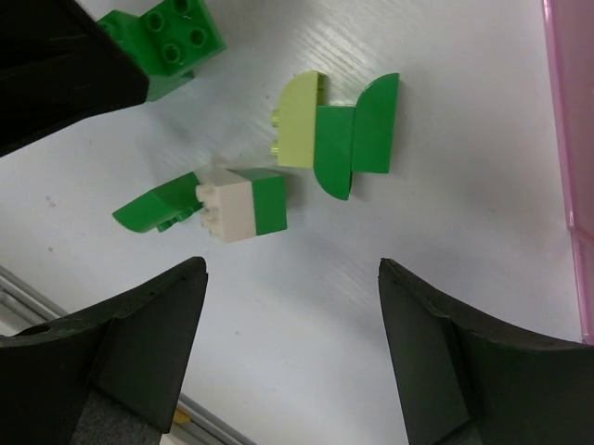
**If the image is cropped to the columns between its left edge and the green brick at (269, 189)'s center, is the dark green lego at (176, 36)'s center inside the crop?**
Yes

**Someone behind the camera has a finger on the dark green lego at (176, 36). Should I tell them to slide it right or left to reach the green brick at (269, 189)?**
Right

